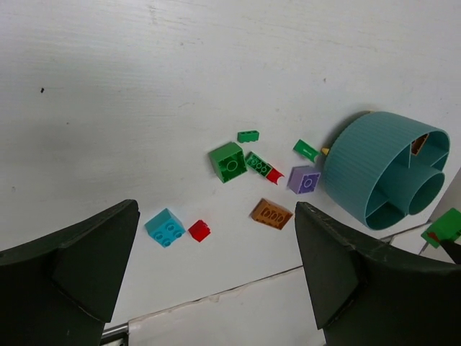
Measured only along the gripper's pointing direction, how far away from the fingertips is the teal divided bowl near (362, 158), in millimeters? Approximately 148 millimeters.
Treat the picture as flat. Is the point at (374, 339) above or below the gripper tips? The point at (374, 339) appears below the gripper tips in the picture.
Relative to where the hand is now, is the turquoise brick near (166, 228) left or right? I'd say left.
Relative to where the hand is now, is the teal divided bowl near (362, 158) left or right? From what I can see, right.
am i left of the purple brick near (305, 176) yes
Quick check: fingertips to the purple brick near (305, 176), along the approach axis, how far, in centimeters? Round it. Approximately 16 centimeters.
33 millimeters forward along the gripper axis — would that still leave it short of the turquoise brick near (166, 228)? yes
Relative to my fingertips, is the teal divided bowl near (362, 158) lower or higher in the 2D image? The teal divided bowl near (362, 158) is higher in the 2D image.
